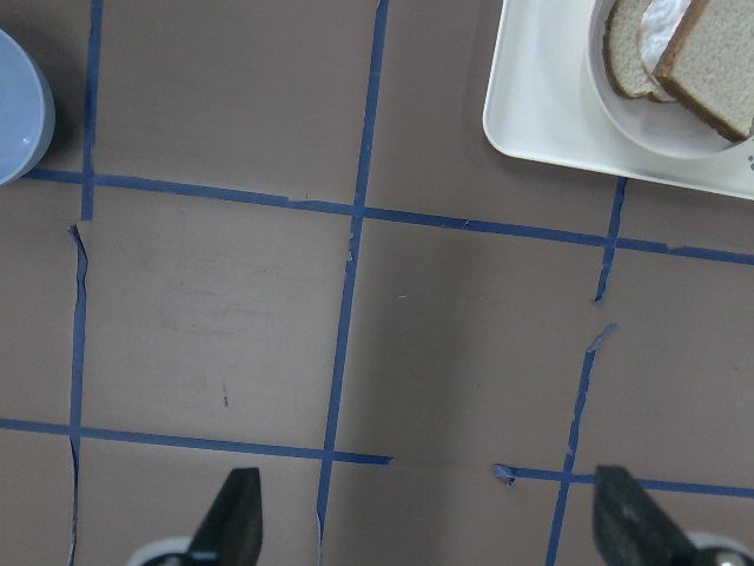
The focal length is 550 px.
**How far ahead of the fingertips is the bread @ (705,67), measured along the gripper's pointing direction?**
The bread @ (705,67) is 312 mm ahead.

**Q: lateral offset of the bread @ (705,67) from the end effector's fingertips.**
Approximately 251 mm right.

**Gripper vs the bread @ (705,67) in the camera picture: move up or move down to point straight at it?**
Up.

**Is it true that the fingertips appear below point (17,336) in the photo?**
Yes.

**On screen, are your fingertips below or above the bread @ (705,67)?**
In the image, the fingertips are below the bread @ (705,67).

